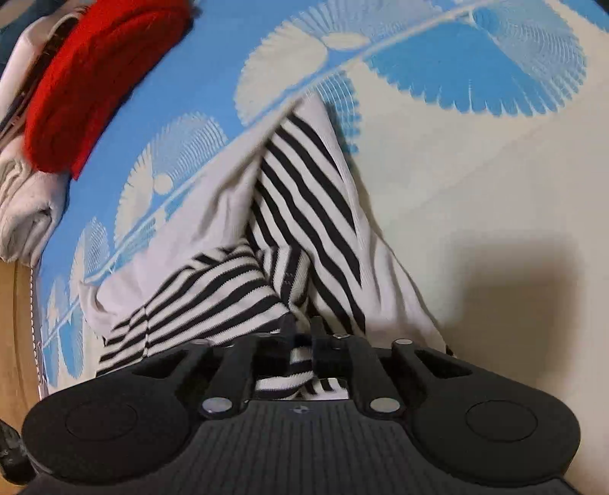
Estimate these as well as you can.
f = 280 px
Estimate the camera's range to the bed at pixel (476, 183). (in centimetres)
16.8
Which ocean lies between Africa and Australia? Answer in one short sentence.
The Indian Ocean lies between Africa and Australia.
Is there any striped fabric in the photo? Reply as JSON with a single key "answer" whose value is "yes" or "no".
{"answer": "yes"}
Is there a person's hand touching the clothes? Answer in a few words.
No, no hand is visible.
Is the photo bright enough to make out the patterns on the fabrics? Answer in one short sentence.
Yes, the light is good enough to see the fabric patterns clearly.
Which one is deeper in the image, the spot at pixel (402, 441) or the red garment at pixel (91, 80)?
red garment at pixel (91, 80)
